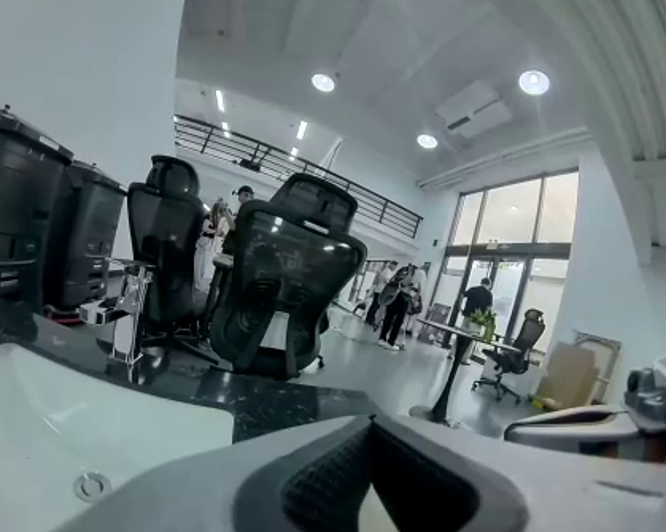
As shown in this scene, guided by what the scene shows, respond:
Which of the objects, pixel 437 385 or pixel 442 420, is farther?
pixel 437 385

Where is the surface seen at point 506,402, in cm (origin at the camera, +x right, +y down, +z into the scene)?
(211.0, 165.2, 217.1)

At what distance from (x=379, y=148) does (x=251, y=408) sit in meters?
6.964

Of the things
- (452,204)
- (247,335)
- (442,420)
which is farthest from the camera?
(452,204)

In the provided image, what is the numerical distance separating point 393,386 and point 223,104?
22.756 feet

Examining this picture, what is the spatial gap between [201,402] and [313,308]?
72.6 cm

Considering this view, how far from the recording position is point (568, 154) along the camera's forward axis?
331.8 centimetres

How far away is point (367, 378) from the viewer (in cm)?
212.8

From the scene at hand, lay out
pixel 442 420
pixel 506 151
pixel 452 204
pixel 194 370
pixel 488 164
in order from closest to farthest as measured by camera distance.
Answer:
pixel 194 370, pixel 442 420, pixel 506 151, pixel 488 164, pixel 452 204

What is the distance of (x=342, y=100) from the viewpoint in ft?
17.429

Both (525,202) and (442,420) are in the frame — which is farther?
(525,202)

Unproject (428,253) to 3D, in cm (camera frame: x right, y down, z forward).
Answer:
(257.2, -39.4, 622.5)

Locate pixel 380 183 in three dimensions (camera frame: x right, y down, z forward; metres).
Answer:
(1.262, -2.306, 6.478)

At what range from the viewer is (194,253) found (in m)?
1.091

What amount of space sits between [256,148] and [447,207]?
521.4 cm

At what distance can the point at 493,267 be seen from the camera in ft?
15.184

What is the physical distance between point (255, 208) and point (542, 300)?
4.848 meters

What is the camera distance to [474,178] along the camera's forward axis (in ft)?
18.332

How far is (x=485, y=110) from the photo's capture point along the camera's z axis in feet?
13.355

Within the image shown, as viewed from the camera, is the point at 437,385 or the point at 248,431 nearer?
the point at 248,431

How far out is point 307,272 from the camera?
95.9 cm

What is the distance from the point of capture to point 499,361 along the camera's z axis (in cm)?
243.2

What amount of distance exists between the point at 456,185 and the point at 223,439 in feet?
24.051
